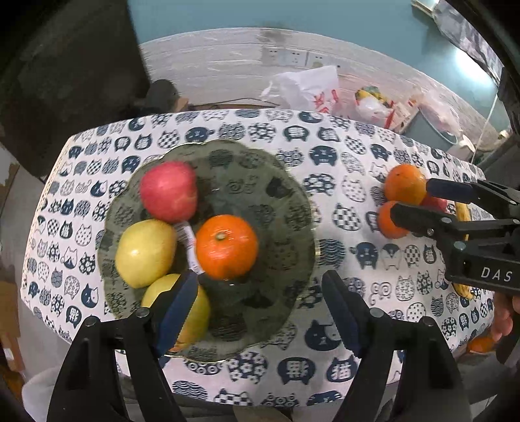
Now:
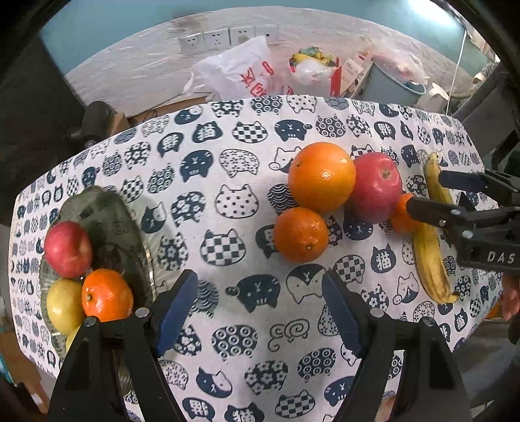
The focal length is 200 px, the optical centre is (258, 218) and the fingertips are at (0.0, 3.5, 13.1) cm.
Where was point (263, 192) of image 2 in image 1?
[367, 188]
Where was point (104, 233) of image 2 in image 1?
[214, 189]
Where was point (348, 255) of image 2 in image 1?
[412, 244]
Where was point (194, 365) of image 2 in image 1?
[308, 318]
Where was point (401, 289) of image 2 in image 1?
[439, 278]
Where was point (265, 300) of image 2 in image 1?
[370, 262]
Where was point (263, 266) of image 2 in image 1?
[370, 237]
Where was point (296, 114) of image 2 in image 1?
[382, 142]
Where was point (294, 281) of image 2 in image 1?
[385, 253]
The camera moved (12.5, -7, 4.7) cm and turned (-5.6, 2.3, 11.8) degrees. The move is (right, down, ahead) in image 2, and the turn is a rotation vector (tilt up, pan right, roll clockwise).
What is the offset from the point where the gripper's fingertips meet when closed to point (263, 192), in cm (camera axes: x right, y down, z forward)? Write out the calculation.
Match in image 1: (367, 188)
Lens distortion: too large to triangulate
Depth by eye ≈ 20.3 cm
Right of the camera ≈ 0.5 cm
Down from the camera ≈ -2.8 cm
Offset = (right, down, depth) - fingertips = (0.5, -2.8, 20.3) - (0.0, 3.5, 13.1) = (0.5, -6.3, 7.2) cm
Is that point where the fingertips would close? no
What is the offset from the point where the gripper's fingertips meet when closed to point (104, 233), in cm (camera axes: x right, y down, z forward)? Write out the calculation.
Match in image 1: (214, 189)
Lens distortion: too large to triangulate
Depth by eye ≈ 20.7 cm
Right of the camera ≈ -20.4 cm
Down from the camera ≈ 2.0 cm
Offset = (right, down, depth) - fingertips = (-20.4, 2.0, 20.7) - (0.0, 3.5, 13.1) = (-20.4, -1.5, 7.6) cm
Is that point where the fingertips would close? no
